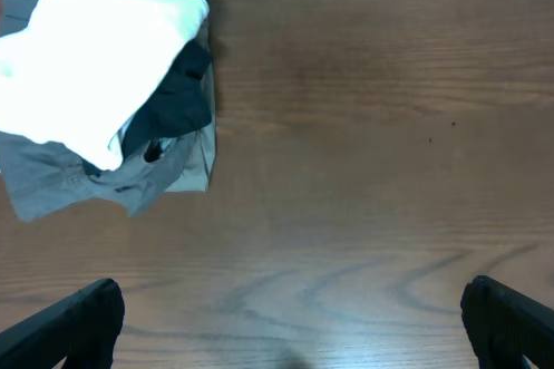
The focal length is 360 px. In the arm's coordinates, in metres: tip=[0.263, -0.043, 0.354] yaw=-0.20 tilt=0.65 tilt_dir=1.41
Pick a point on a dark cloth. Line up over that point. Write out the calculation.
Dark cloth: pixel (173, 114)
Going straight down, the gripper lands at: (297, 253)
Gap right in the image: about -0.140 m
Gap up in the image: about 0.151 m
Image right, in the arm's axes = (cos(yaw), sin(yaw)) = (cos(-0.20), sin(-0.20)) = (0.980, -0.199)
Image up, in the arm's axes = (-sin(yaw), cos(yaw)) = (0.199, 0.980)
Move = gap right * image right + gap up * image up = -0.140 * (0.980, -0.199) + 0.151 * (0.199, 0.980) = (-0.107, 0.176) m
Goal = tip + move = (0.263, -0.043) + (-0.107, 0.176) = (0.156, 0.133) m
Length of the move = sqrt((-0.107)^2 + 0.176^2) = 0.206 m
Already lined up (within 0.02 m)? 0.206 >= 0.02, so no
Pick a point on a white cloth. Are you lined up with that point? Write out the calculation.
White cloth: pixel (64, 77)
Going straight down, the gripper lands at: (297, 253)
Gap right in the image: about -0.237 m
Gap up in the image: about 0.172 m
Image right, in the arm's axes = (cos(yaw), sin(yaw)) = (cos(-0.20), sin(-0.20)) = (0.980, -0.199)
Image up, in the arm's axes = (-sin(yaw), cos(yaw)) = (0.199, 0.980)
Move = gap right * image right + gap up * image up = -0.237 * (0.980, -0.199) + 0.172 * (0.199, 0.980) = (-0.198, 0.216) m
Goal = tip + move = (0.263, -0.043) + (-0.198, 0.216) = (0.065, 0.173) m
Length of the move = sqrt((-0.198)^2 + 0.216^2) = 0.293 m
Lined up (within 0.02 m)? 0.293 >= 0.02, so no
